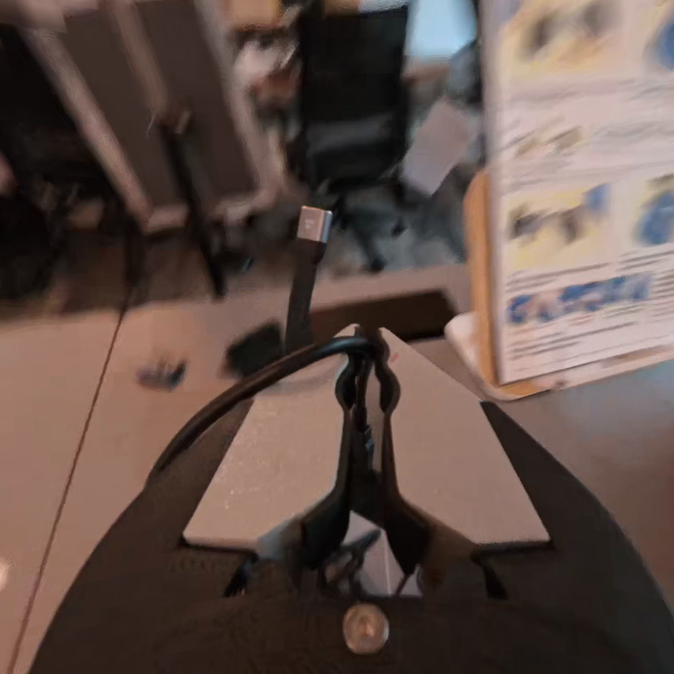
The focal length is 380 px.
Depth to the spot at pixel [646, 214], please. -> 0.36 meters
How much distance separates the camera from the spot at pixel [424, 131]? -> 2.24 meters
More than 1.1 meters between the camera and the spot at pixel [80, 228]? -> Yes
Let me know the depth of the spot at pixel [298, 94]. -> 1.54 meters
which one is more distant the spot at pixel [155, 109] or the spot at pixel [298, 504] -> The spot at pixel [155, 109]
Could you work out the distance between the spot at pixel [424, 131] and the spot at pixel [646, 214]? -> 2.16 meters
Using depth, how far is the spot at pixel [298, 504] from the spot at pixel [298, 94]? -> 1.75 meters
